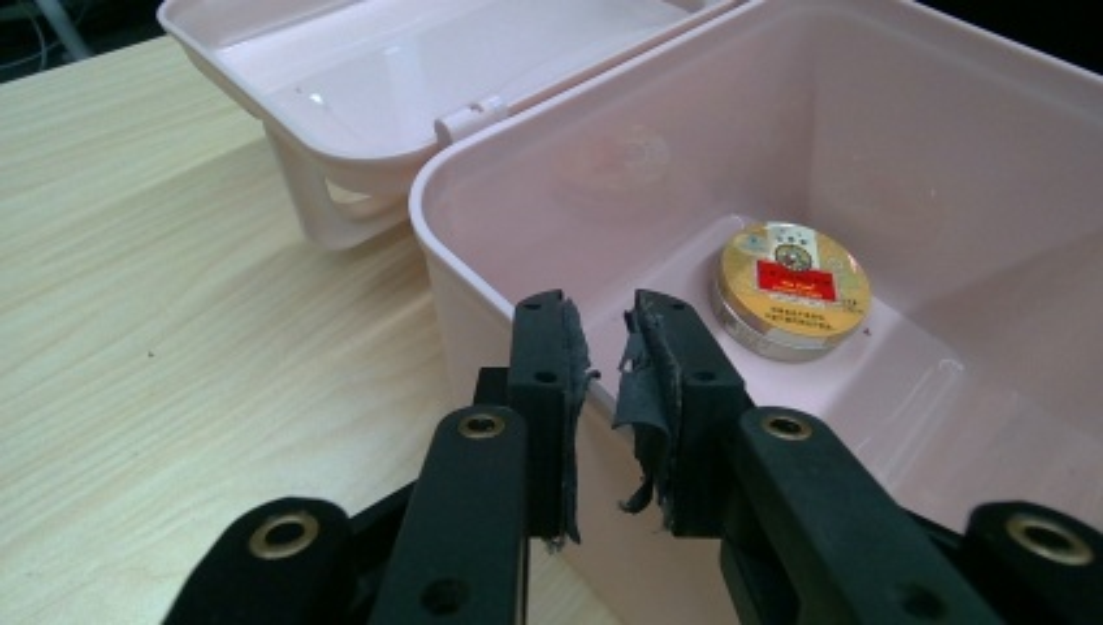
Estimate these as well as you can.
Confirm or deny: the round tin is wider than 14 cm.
no
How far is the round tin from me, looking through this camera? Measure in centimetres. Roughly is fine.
Close to 26 cm.
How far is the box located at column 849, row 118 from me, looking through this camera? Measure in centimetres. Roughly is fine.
About 26 cm from the camera.
